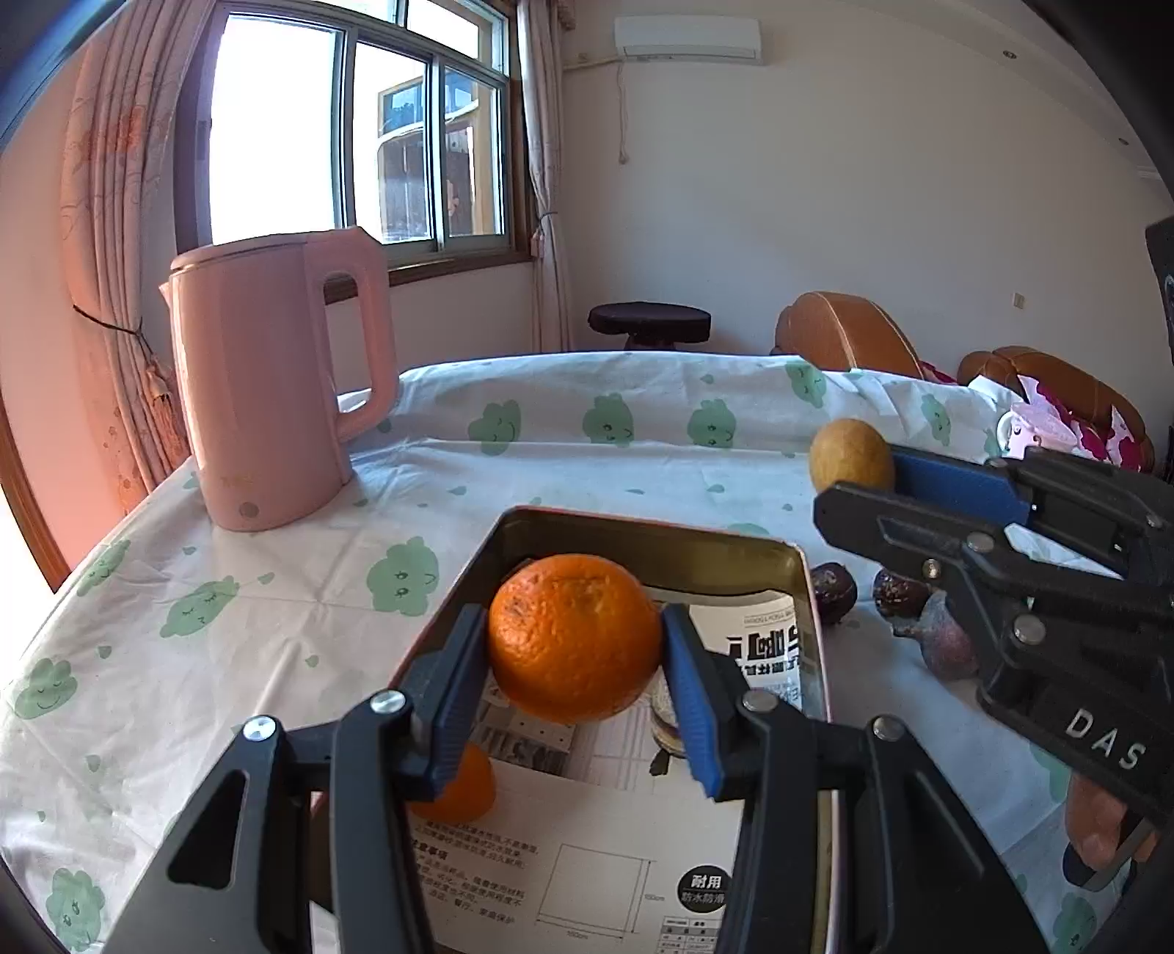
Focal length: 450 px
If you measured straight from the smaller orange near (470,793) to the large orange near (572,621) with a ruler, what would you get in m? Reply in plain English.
Roughly 0.078 metres.
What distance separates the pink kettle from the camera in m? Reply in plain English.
That's 0.264 metres.
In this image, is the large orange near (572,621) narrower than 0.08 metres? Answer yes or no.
Yes
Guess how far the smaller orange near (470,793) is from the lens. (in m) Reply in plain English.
Roughly 0.122 metres from the viewpoint.
